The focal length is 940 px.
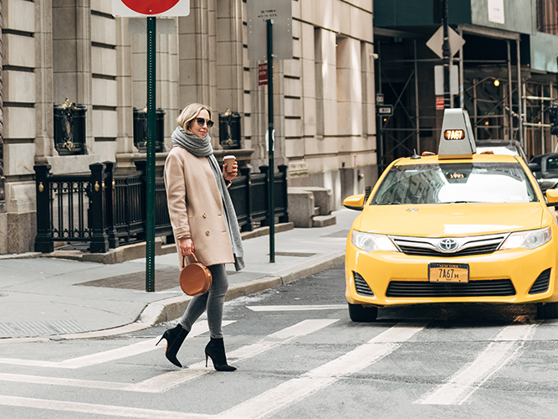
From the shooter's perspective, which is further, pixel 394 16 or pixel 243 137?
pixel 394 16

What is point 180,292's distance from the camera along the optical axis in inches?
402

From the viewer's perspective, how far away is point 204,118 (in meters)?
6.64

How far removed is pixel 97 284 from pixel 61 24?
580cm

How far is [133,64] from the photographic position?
17342mm

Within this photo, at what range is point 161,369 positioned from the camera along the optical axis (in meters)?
6.70

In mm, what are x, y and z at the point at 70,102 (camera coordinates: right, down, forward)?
(-3252, -1665, 14678)

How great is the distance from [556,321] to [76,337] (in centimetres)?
422

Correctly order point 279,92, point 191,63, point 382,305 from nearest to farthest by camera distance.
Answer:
1. point 382,305
2. point 191,63
3. point 279,92

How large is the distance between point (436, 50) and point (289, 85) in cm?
484

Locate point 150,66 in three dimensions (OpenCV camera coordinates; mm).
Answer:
(-1378, -1526, 10069)

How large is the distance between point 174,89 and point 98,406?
12.3 metres

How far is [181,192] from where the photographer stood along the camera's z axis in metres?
6.54

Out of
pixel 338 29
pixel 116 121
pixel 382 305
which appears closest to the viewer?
pixel 382 305

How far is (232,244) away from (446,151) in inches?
163

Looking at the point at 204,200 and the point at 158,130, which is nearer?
the point at 204,200

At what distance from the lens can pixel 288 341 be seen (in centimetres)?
782

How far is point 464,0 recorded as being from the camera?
32.8 meters

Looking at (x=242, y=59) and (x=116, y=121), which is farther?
(x=242, y=59)

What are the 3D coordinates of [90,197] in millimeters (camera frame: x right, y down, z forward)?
(-2608, -168, 13030)

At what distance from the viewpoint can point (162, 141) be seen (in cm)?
1722

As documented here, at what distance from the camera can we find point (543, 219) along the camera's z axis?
8422 mm

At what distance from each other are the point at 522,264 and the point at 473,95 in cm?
3191
